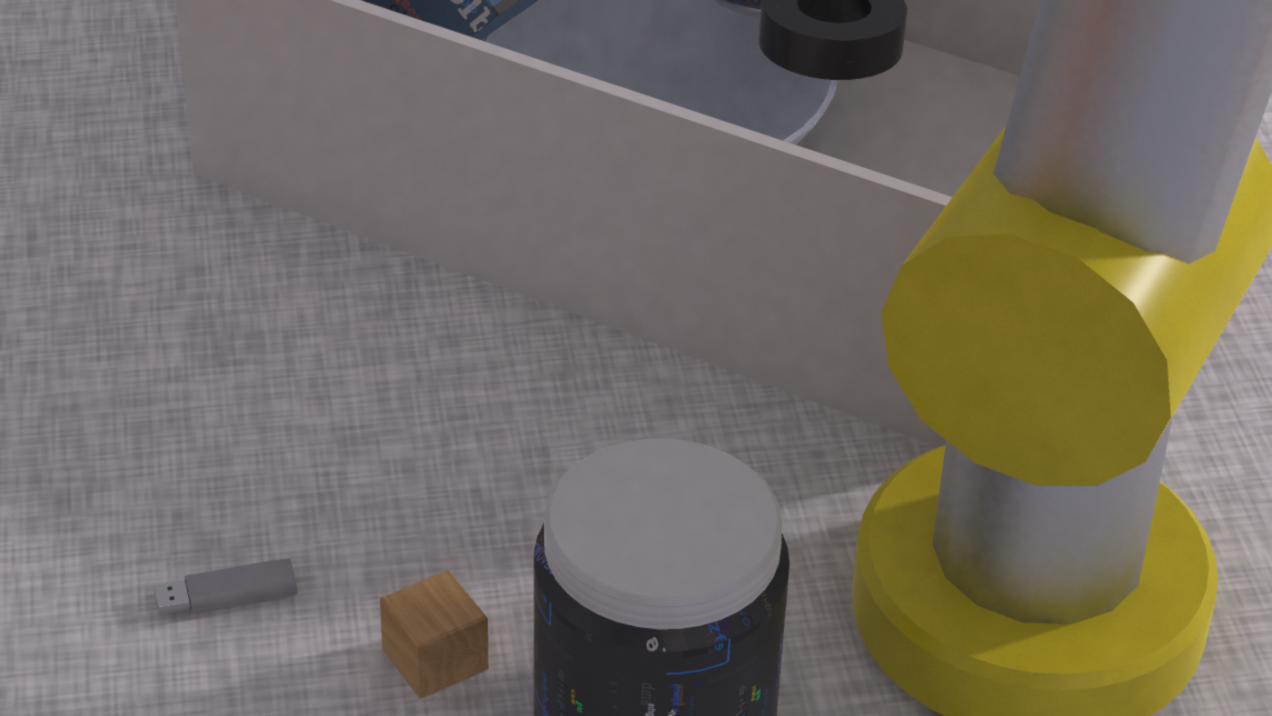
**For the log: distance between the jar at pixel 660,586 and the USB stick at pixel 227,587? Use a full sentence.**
In the real scene, the jar at pixel 660,586 and the USB stick at pixel 227,587 are separated by 21.3 cm, point to point.

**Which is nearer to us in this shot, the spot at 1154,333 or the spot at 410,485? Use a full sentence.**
The nearer to the camera, of the spot at 1154,333 and the spot at 410,485, is the spot at 1154,333.

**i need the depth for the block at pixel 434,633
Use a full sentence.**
Along the camera's viewing axis, the block at pixel 434,633 is 100.7 cm out.

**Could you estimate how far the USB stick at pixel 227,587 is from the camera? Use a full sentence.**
The range from the camera to the USB stick at pixel 227,587 is 105.0 cm.

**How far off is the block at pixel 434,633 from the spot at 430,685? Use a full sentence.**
The block at pixel 434,633 lies at a distance from the spot at 430,685 of about 2.4 cm.

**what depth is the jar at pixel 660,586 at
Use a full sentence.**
The jar at pixel 660,586 appears at a camera distance of 91.2 cm.

